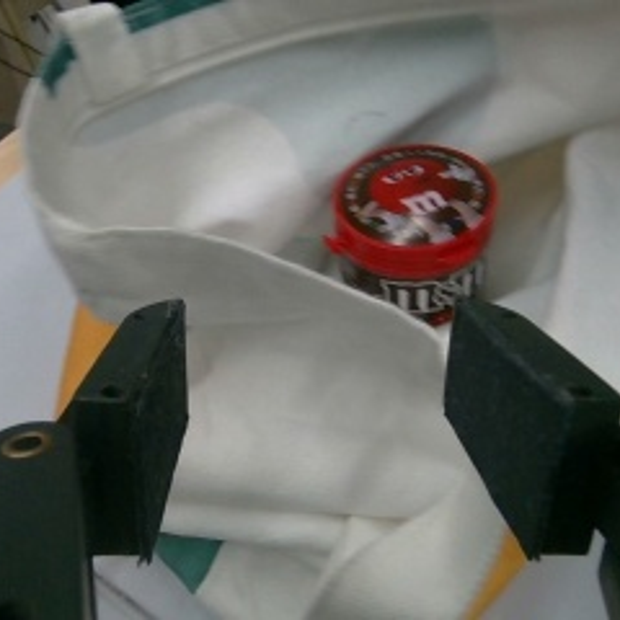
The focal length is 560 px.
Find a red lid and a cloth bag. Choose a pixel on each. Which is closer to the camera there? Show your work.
Red lid: at (417, 192), depth ≈ 22.0 cm
Cloth bag: at (207, 107), depth ≈ 24.7 cm
Depths: 22.0 < 24.7
Closer to the camera: red lid
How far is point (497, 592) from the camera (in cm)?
19.0
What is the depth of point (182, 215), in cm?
25.8
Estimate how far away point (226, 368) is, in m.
0.191
